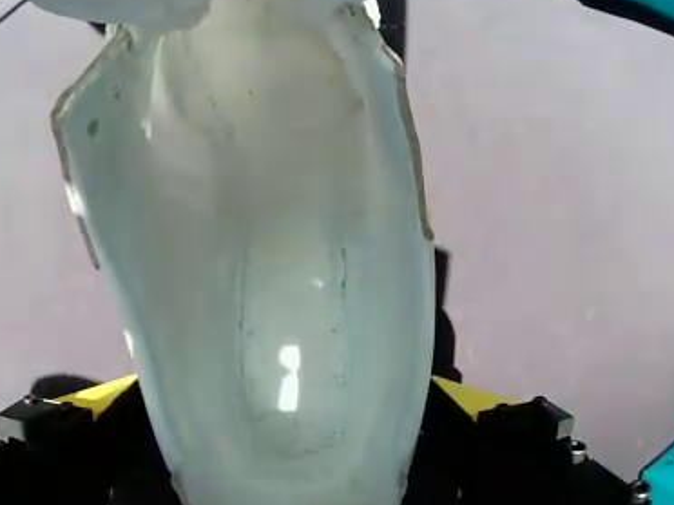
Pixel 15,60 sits 16.8 centimeters from the camera.
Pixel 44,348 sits 15.9 centimeters from the camera.
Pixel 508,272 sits 19.3 centimeters from the camera.
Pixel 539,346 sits 19.2 centimeters from the camera.
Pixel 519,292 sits 19.3 centimeters from the camera.
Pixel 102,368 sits 16.3 centimeters from the camera.
